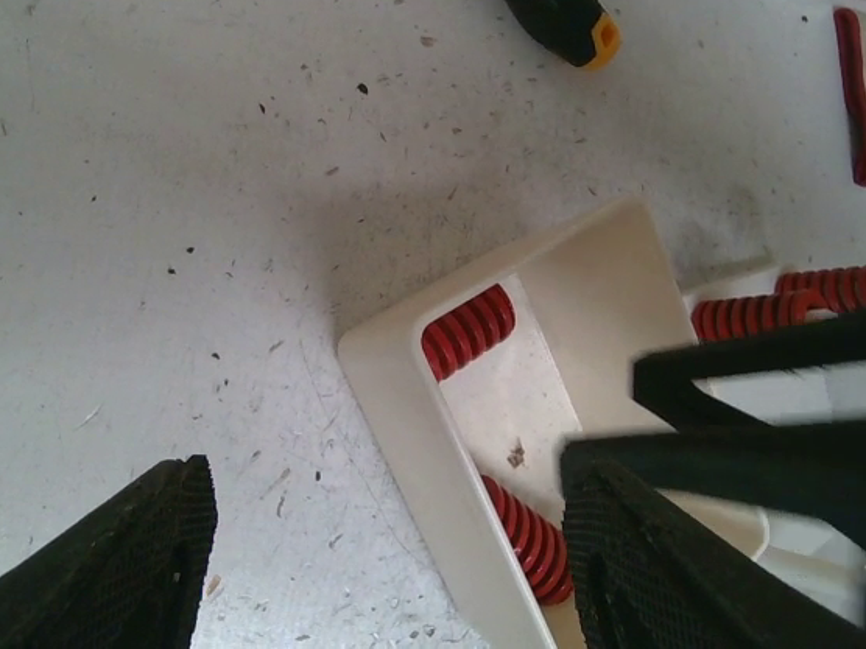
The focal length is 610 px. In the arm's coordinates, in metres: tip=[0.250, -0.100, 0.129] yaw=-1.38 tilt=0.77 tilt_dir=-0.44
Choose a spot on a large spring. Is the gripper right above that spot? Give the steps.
Large spring: pixel (848, 290)
Going straight down, the gripper lands at: (215, 432)
Error right in the picture ≈ 0.309 m
Error up in the picture ≈ 0.061 m
Picture right, in the arm's axes = (cos(yaw), sin(yaw)) = (cos(-1.38), sin(-1.38)) = (0.190, -0.982)
Picture up, in the arm's axes = (-sin(yaw), cos(yaw)) = (0.982, 0.190)
Move = error right × picture right + error up × picture up = 0.309 × (0.190, -0.982) + 0.061 × (0.982, 0.190) = (0.119, -0.292) m
Target = tip + move = (0.250, -0.100) + (0.119, -0.292) = (0.369, -0.392) m
Length of the move = √(0.119² + (-0.292)²) = 0.315 m
Lined up (within 0.02 m)? 0.315 ≥ 0.02, so no
